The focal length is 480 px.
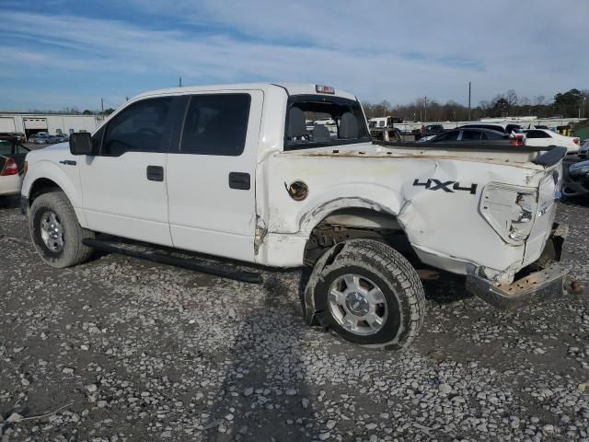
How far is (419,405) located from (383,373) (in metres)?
0.41

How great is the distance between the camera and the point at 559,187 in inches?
148

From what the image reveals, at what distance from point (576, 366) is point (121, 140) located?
14.4 ft

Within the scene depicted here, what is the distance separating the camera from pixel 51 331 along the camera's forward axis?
13.2 ft

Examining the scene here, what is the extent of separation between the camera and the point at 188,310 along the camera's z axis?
4457 mm

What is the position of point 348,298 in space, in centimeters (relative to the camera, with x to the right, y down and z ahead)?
(41, 59, 364)

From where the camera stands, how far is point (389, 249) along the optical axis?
3.53 metres

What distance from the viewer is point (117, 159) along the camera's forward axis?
15.7ft

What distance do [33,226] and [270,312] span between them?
3.29m

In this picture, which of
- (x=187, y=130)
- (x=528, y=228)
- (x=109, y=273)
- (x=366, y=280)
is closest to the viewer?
(x=528, y=228)

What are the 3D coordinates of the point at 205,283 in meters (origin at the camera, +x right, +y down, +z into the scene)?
(-0.95, 0.67, 5.16)

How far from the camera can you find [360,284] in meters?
3.61

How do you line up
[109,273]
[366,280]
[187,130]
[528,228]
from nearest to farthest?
[528,228] → [366,280] → [187,130] → [109,273]

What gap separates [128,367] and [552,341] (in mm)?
3225

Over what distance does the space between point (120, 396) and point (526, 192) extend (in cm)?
283

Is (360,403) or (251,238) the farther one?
(251,238)

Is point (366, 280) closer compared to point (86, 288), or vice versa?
point (366, 280)

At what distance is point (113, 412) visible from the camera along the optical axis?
293 cm

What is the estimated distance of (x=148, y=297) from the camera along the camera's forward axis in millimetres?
4777

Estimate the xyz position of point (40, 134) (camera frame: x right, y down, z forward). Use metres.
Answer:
(-31.30, -10.62, 59.19)

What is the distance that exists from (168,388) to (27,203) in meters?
3.80

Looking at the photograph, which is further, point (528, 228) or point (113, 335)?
point (113, 335)

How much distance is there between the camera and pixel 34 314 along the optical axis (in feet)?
14.5
